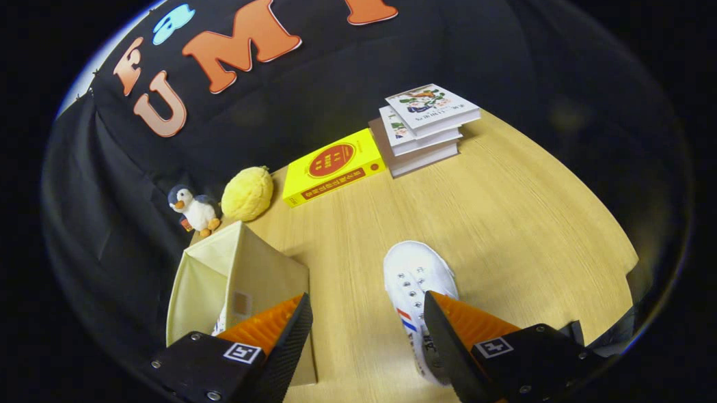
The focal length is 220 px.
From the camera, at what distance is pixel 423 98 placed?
508mm

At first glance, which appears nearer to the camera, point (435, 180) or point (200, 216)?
point (435, 180)

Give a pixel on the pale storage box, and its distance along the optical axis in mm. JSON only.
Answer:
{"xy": [240, 272], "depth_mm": 230}

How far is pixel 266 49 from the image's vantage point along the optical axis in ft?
1.649

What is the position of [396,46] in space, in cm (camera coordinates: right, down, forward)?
(11.5, -55.8, 53.3)

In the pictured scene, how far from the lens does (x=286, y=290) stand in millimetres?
295

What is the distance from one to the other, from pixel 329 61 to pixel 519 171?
2.071ft

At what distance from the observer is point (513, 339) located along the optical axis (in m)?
0.057

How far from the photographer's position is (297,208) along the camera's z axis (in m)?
0.529

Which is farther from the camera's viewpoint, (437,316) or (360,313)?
(360,313)

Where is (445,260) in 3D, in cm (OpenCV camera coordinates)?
(12.6, 9.8, 29.7)

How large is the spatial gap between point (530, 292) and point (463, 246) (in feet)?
0.428

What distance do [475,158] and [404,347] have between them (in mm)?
415

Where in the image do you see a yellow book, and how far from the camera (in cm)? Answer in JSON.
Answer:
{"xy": [332, 166], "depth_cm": 53.4}

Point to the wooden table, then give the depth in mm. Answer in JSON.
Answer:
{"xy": [521, 225], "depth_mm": 281}

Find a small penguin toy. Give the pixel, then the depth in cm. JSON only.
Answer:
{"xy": [195, 210], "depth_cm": 62.7}

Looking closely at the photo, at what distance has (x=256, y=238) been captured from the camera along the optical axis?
0.294 m

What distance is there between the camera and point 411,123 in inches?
16.87

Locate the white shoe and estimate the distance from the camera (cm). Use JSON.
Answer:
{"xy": [415, 286], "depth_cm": 24.1}

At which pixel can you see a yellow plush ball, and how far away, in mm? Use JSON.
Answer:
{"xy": [248, 194], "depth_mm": 530}

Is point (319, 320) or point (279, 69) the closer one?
point (319, 320)

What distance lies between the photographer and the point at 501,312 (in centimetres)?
20.9

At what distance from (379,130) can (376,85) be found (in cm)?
22.7
